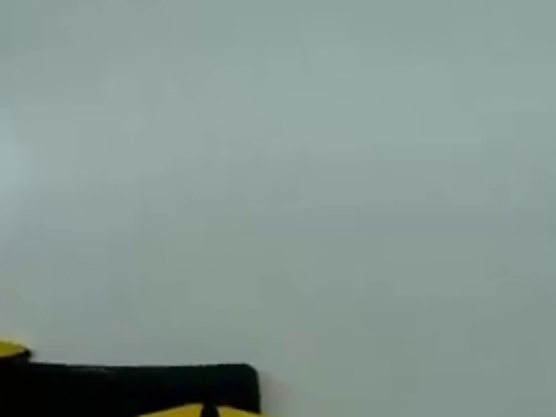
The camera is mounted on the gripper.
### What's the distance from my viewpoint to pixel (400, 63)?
13.7 cm

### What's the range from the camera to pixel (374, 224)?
13.2 cm

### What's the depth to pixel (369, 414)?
12.0 cm

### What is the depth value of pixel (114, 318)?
16.2 cm

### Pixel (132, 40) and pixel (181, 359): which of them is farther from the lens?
Pixel (132, 40)

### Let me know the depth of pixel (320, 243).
13.7 cm

